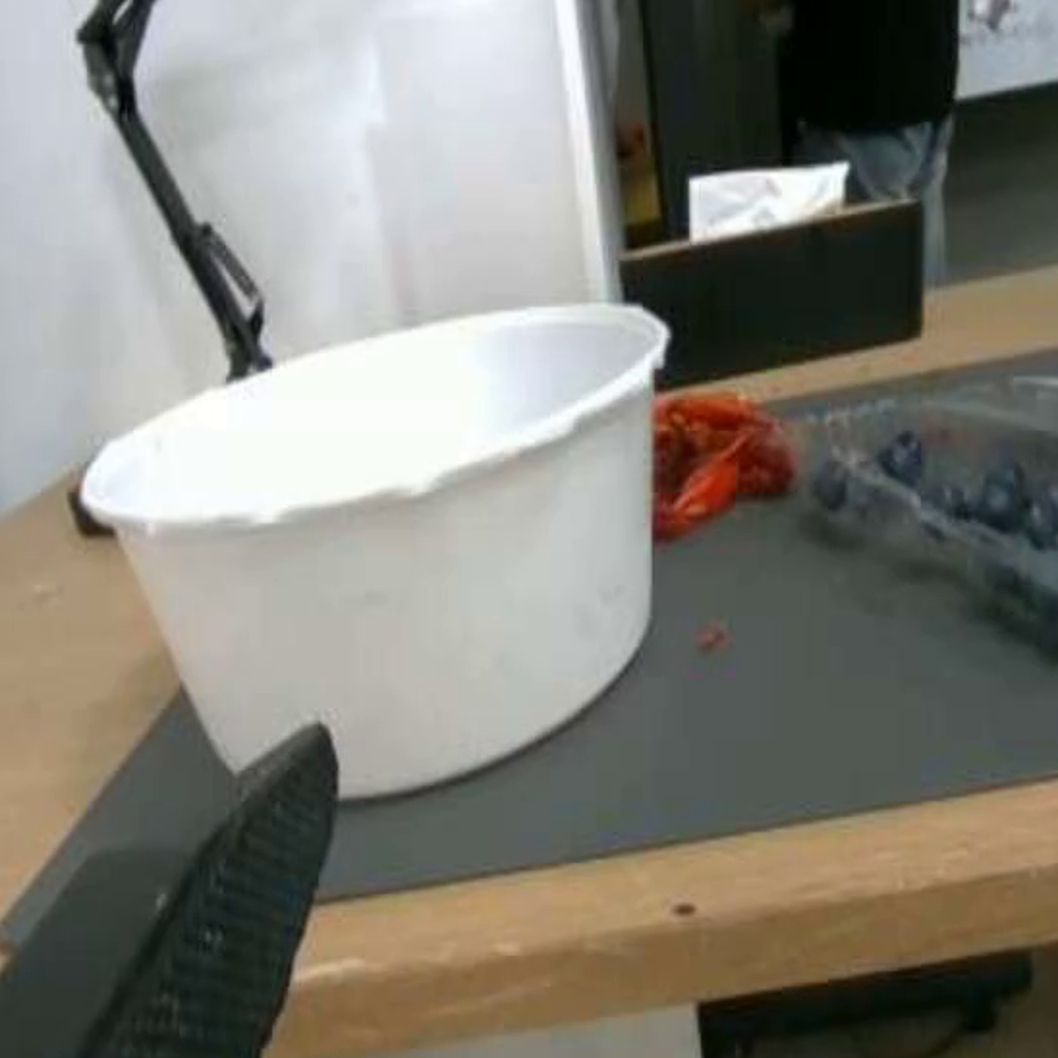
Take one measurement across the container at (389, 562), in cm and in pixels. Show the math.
Actual size ≈ 17.8 cm
Edges: (166, 644), (649, 468)
Apparent size = √((649 - 166)² + (644 - 468)²) = 514 px
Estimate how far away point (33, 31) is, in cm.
80.0
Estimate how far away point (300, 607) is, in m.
0.293
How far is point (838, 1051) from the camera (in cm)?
122.6
